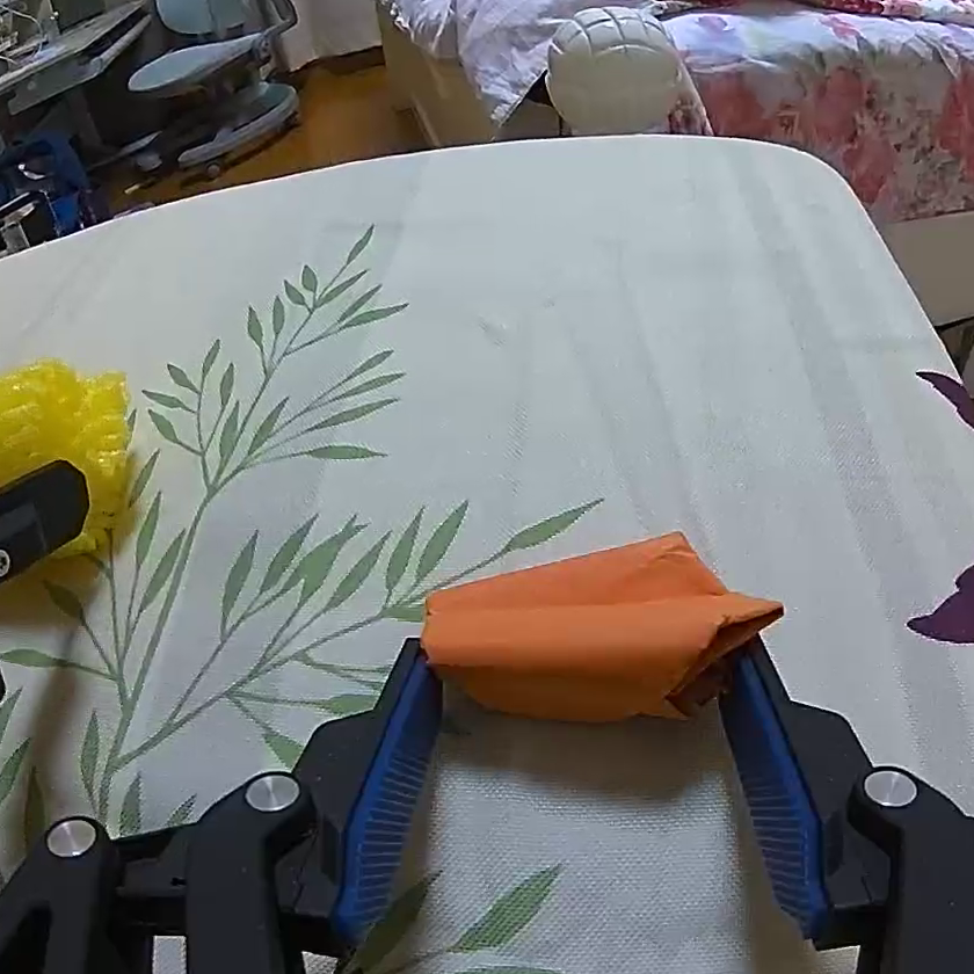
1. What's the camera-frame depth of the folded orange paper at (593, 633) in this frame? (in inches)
approximately 4.2 inches
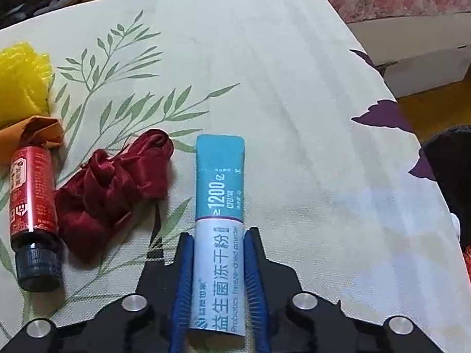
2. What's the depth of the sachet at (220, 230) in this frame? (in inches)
approximately 4.7 inches
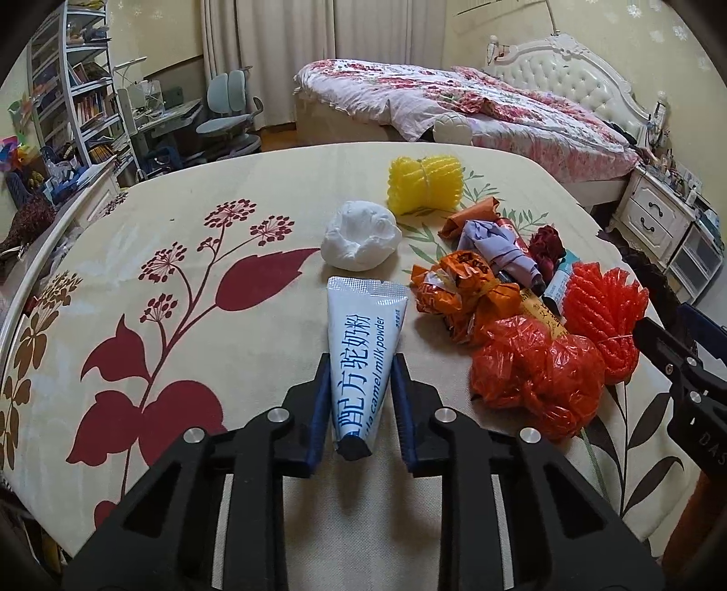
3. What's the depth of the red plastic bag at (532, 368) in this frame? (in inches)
approximately 4.3 inches
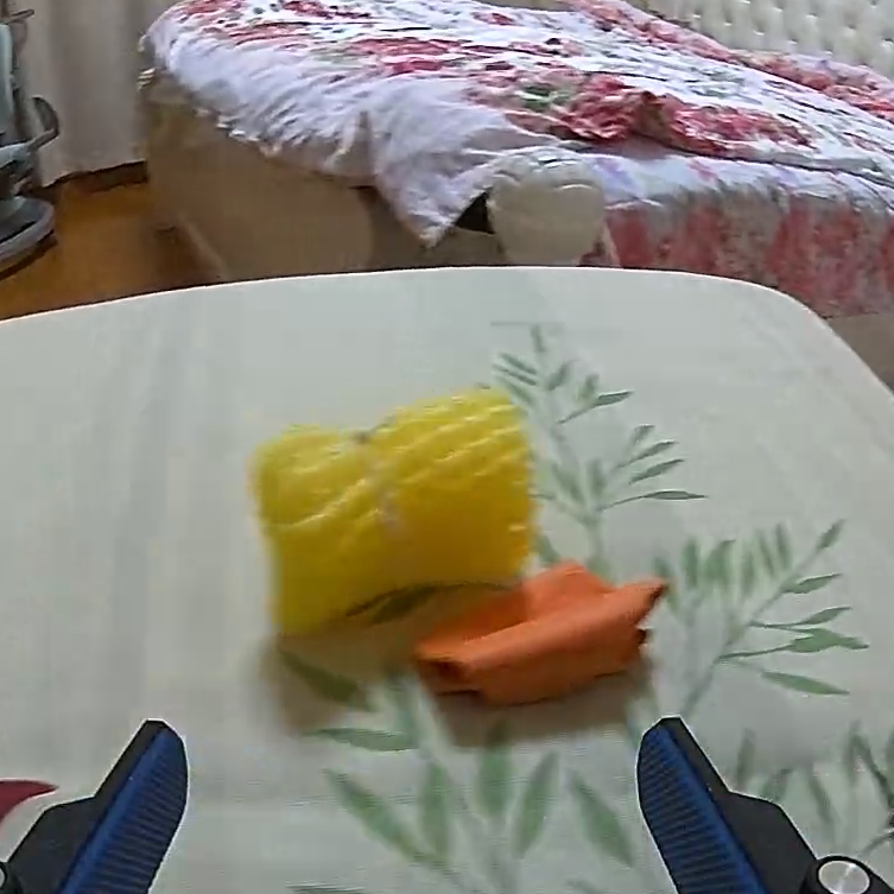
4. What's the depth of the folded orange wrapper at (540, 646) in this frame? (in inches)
approximately 6.1 inches
